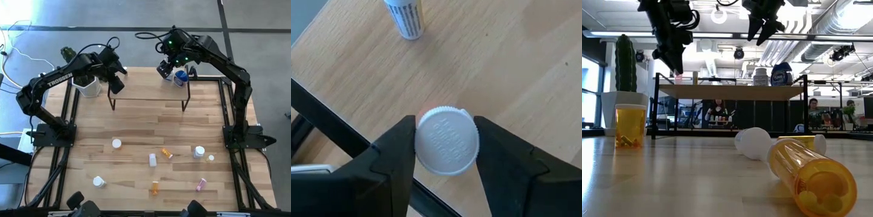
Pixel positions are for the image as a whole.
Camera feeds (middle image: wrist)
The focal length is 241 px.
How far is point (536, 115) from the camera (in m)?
0.152
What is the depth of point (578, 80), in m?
0.153
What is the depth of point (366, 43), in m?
0.165
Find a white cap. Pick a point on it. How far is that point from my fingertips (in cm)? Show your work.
Where the fingertips would meet: pixel (448, 127), depth ~ 11.0 cm
White cap: pixel (445, 141), depth ~ 9.2 cm
Ahead = object depth - fingertip depth = 9.2 - 11.0 = -1.8 cm
Right of the fingertips ~ -0.3 cm
Down from the fingertips ~ 0.2 cm
Distance = sqrt(ahead**2 + right**2 + down**2) = sqrt((-1.8)**2 + (-0.3)**2 + 0.2**2) = 1.8 cm
